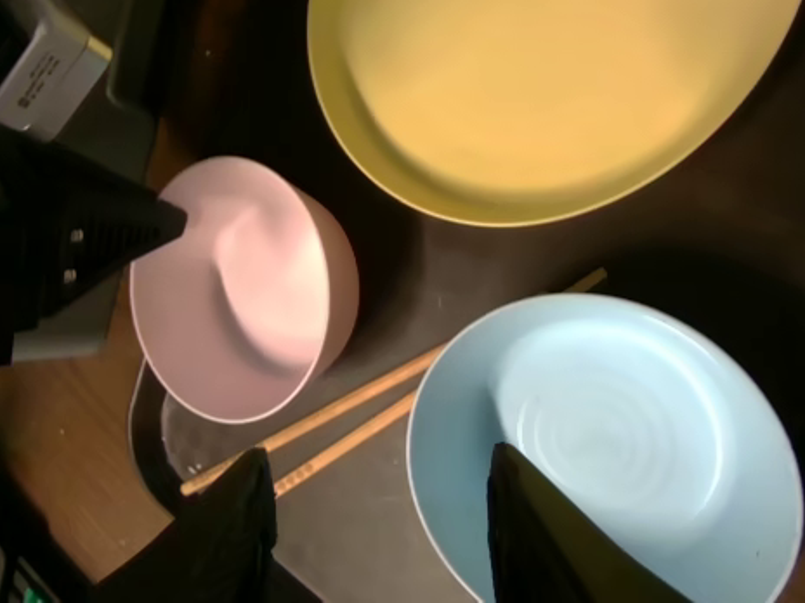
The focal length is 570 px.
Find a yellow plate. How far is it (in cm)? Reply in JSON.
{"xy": [661, 45], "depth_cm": 20.3}
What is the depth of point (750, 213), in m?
0.195
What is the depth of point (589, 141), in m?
0.217
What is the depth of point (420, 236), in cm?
25.5
